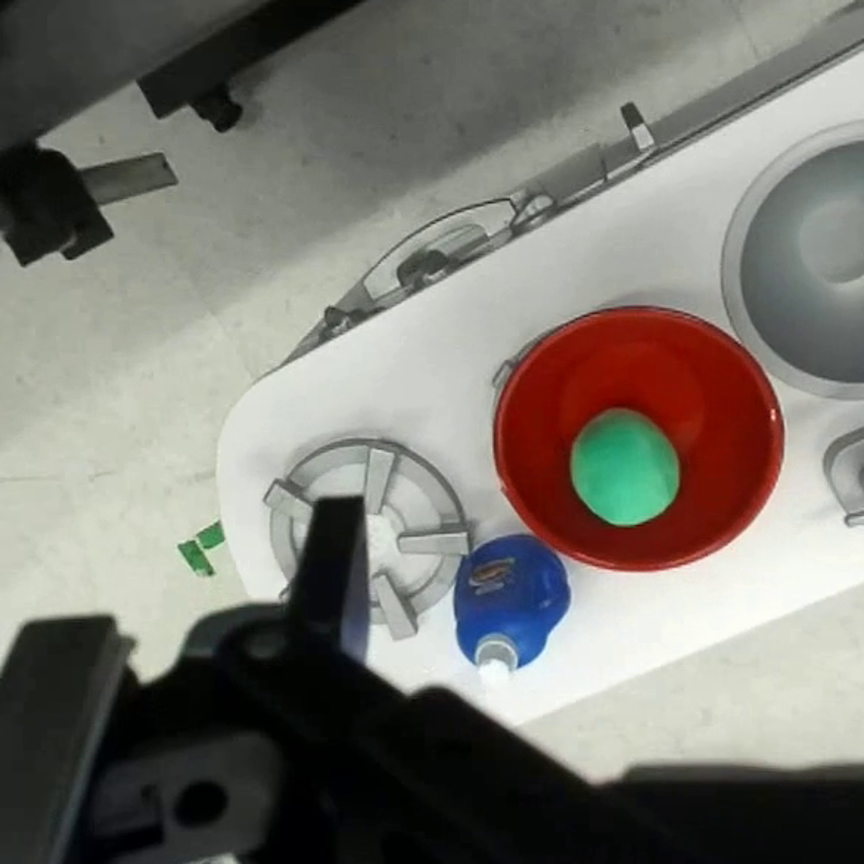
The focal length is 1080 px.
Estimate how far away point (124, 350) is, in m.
1.224
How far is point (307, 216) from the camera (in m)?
1.156
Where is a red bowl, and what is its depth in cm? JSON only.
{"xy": [645, 361], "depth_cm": 65.9}
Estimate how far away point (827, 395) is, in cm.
66.0
